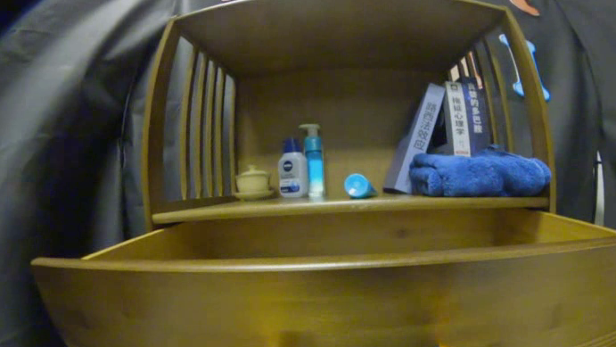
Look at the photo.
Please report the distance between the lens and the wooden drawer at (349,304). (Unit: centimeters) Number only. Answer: 12.7
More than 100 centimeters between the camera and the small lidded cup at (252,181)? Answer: nope
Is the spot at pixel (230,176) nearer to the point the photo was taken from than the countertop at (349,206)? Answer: nope
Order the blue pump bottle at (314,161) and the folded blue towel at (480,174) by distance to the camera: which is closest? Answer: folded blue towel
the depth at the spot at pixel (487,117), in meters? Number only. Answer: 0.473
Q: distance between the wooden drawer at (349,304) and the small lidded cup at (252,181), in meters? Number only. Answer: 0.494
